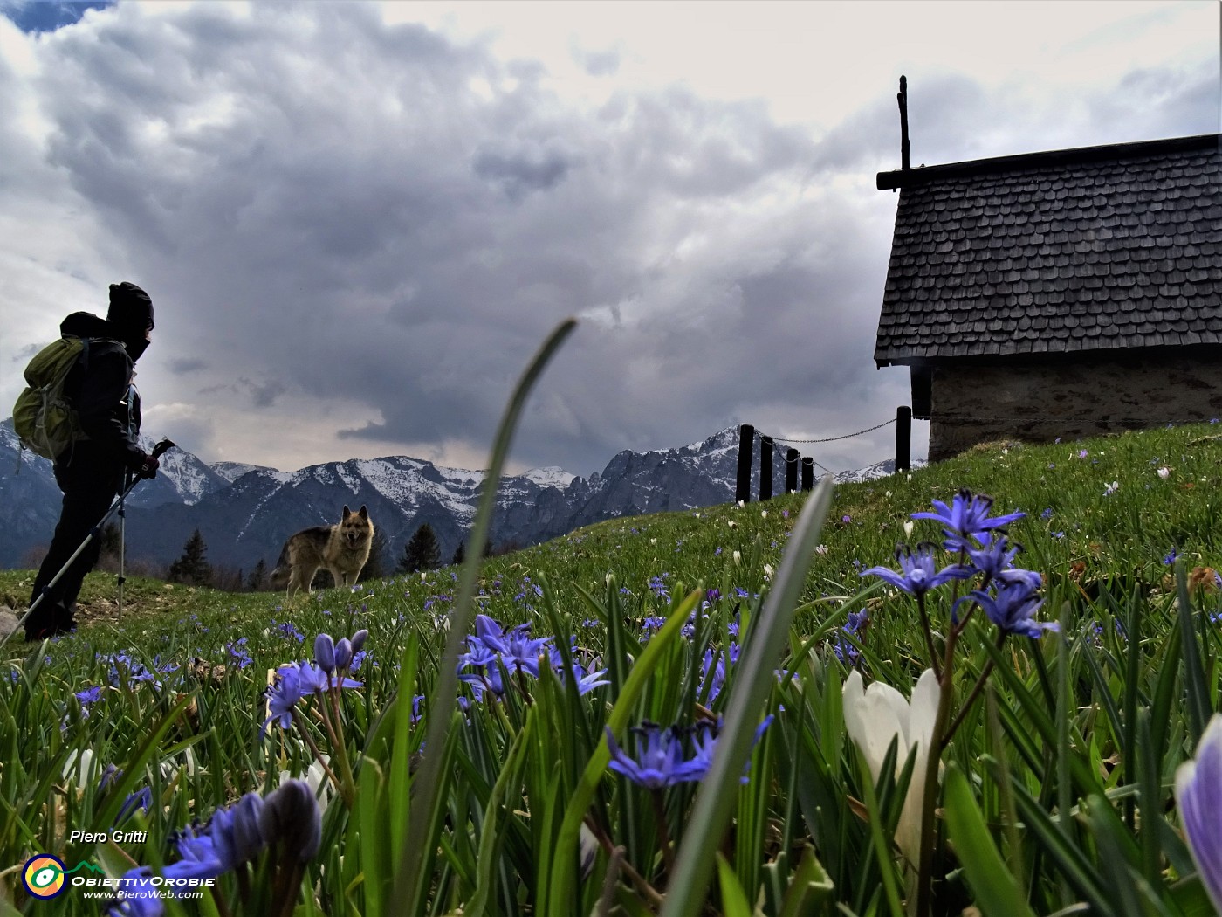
How wide must the gripper open to fit around the green backpack (feet)? Answer in JSON.
Answer:
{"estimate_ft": 0.9}
Tell me how far it is between the trekking pole at (x=122, y=544) and the dark jacket at (x=104, y=391). Report lengths in feet. Answer in JSON.
Answer:
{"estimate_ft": 2.6}
Would you mind estimating how wide the person in dark jacket at (x=97, y=449) is (feet)? Answer in JSON.
Answer:
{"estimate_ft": 1.4}
Is it the dark trousers or the dark jacket at (x=104, y=391) that's larger? Answer in JSON.
Answer:
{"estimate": "dark trousers"}
Measure longest side of the green backpack. Report lengths in feet. Answer in JSON.
Answer:
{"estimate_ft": 1.9}
What is the longest dimension of the person in dark jacket at (x=97, y=449) (feet)? Answer in JSON.
Answer:
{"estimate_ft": 5.7}
